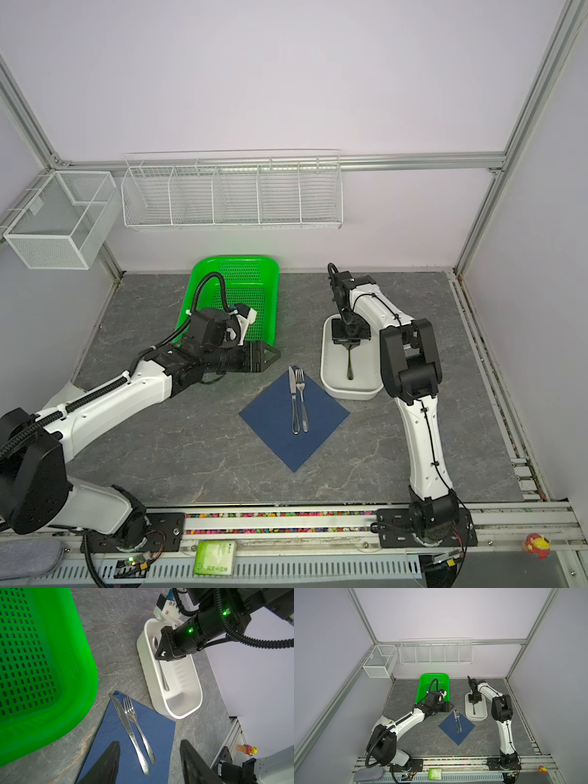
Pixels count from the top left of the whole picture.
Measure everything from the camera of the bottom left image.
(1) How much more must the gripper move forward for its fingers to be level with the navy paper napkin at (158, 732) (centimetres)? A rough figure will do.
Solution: It's 15 cm.
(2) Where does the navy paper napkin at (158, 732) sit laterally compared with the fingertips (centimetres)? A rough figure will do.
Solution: About 3 cm right, I think.
